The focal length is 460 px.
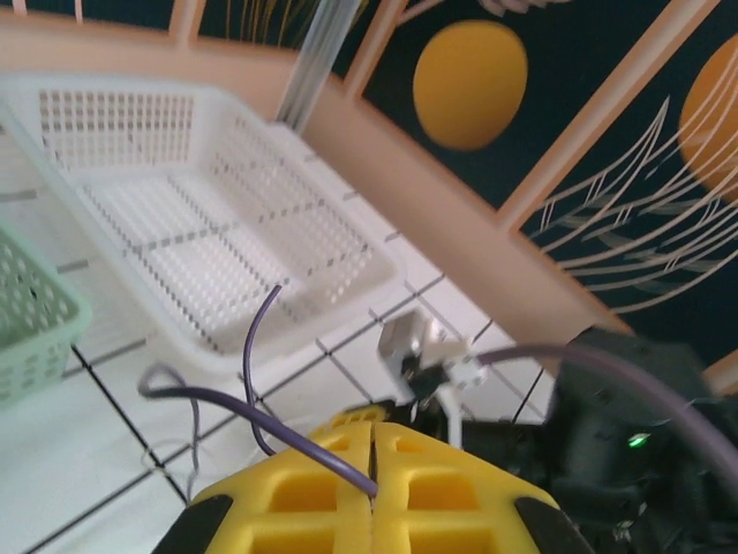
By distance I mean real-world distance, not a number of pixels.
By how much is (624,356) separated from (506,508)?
0.636 ft

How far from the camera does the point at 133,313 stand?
0.408 metres

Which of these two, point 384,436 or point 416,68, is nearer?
point 384,436

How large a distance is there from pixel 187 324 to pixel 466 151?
0.488m

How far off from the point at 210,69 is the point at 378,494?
2.390 feet

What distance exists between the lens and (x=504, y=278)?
0.722 m

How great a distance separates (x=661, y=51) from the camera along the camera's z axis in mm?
535

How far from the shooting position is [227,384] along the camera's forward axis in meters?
0.405

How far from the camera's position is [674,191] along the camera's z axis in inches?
22.32

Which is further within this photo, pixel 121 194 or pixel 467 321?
pixel 467 321

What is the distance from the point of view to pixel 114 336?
386 mm

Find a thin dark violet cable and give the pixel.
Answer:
(249, 392)

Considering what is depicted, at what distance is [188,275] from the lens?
1.536 feet

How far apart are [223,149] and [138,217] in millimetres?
146

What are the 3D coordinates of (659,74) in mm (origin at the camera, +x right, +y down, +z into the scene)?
(351, -247, 543)

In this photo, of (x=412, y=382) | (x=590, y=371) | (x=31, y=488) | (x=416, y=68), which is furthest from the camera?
(x=416, y=68)

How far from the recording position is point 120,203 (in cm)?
49.2

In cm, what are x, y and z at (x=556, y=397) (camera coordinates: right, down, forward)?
(9.6, 5.9, 22.9)
